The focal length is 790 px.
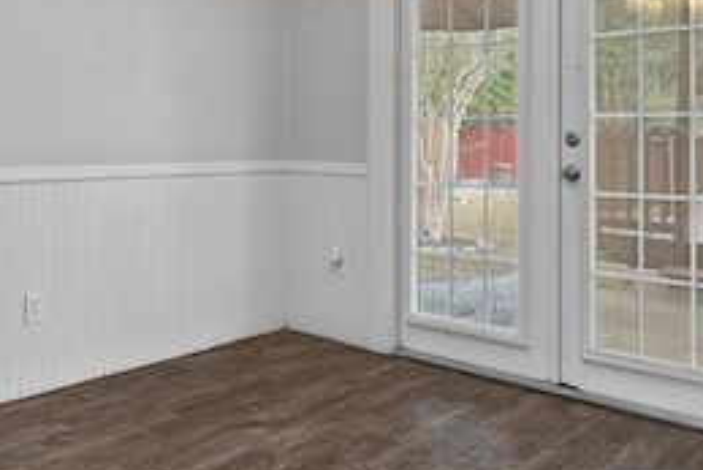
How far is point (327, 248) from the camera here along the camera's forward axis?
4176 mm

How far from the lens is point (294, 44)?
166 inches

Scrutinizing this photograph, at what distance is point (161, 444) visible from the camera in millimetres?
2785

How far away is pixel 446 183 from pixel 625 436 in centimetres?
131

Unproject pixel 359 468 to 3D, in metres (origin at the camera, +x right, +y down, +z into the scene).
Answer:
(0.01, 0.74, 2.66)

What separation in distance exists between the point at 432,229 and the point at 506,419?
3.36 ft

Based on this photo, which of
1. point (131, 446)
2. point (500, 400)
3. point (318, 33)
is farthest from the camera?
point (318, 33)

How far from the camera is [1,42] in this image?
2975 mm

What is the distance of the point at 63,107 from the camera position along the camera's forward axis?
10.6ft

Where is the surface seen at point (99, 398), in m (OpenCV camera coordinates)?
(-1.05, 0.66, 3.23)

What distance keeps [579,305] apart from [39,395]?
2.27 m

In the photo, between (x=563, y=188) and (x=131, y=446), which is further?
(x=563, y=188)

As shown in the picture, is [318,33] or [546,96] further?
[318,33]

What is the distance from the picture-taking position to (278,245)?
433 cm

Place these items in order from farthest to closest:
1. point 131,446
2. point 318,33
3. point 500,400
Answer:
point 318,33
point 500,400
point 131,446

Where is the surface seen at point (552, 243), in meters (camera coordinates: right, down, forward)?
(0.83, 0.02, 3.48)

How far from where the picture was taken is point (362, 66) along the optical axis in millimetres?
3959

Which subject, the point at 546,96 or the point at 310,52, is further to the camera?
the point at 310,52

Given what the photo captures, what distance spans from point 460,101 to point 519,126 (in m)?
0.32

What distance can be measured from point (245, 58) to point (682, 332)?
2349 mm

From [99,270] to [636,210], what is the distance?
7.39 ft

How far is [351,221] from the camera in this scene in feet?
13.4

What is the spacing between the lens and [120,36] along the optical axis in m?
3.43
